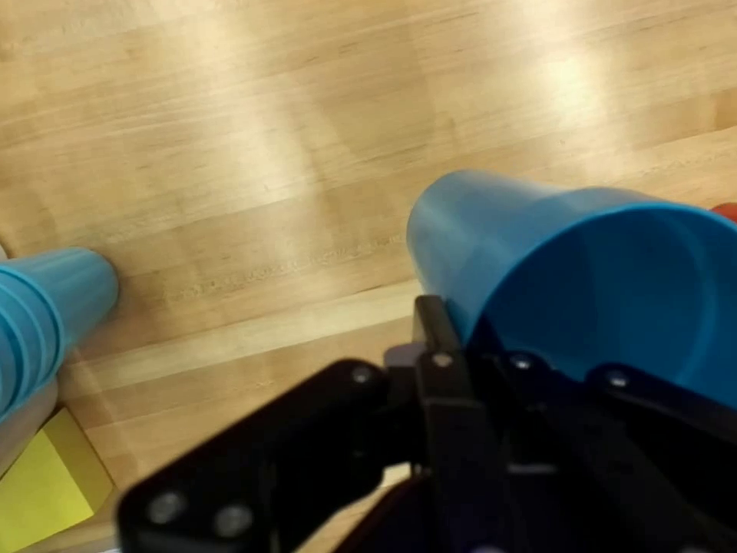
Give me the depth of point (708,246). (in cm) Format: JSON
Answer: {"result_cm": 16.6}
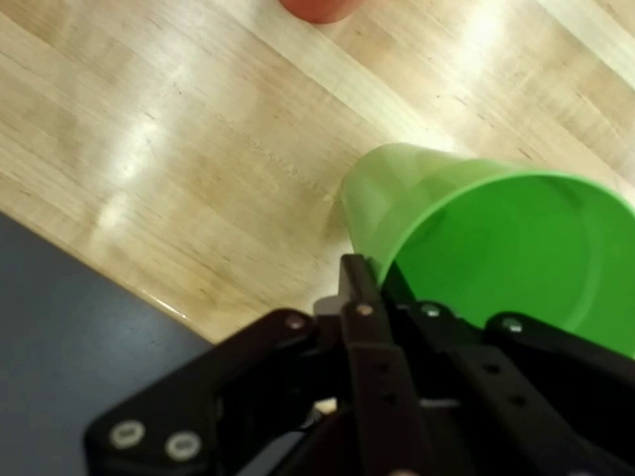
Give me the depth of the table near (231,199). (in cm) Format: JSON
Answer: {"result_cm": 31.2}
